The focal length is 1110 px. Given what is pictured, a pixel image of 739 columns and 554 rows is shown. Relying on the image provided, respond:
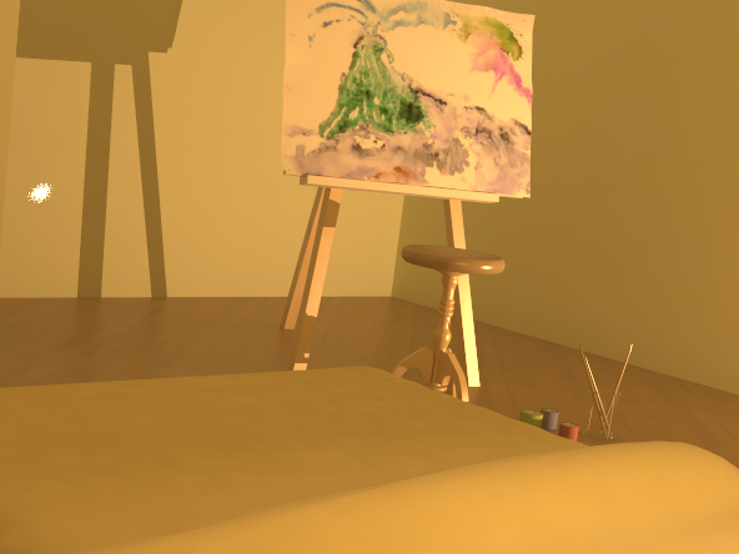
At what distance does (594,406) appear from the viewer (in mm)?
3709

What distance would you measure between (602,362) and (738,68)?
4.66 feet

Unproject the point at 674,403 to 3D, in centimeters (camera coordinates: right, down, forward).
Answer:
(121, 50, 446)

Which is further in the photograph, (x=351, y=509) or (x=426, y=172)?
(x=426, y=172)

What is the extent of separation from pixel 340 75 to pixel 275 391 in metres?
2.19

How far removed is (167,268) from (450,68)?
1.90 m

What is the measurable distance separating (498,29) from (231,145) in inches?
67.0

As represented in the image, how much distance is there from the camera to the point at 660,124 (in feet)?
16.7

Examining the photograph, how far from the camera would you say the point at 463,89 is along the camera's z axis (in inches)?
166

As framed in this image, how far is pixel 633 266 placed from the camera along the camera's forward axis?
5203 mm

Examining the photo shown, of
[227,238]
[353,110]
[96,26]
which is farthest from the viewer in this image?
[227,238]

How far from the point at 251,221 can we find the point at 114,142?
893 millimetres

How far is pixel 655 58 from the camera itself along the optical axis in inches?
202

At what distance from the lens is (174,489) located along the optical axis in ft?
4.66

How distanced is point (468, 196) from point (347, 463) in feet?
8.70

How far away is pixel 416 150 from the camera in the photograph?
412cm

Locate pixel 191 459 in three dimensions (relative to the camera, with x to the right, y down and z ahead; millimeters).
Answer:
(-252, 259, 1553)

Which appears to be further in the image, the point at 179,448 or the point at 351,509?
the point at 179,448

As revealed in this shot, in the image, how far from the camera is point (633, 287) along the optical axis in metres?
5.20

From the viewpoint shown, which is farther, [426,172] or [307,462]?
[426,172]

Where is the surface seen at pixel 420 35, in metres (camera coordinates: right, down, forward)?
(0.19, -0.90, 4.15)

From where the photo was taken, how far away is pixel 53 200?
193 inches

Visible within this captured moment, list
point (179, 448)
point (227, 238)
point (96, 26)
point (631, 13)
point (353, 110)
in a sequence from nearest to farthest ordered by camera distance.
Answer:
point (179, 448), point (353, 110), point (96, 26), point (631, 13), point (227, 238)
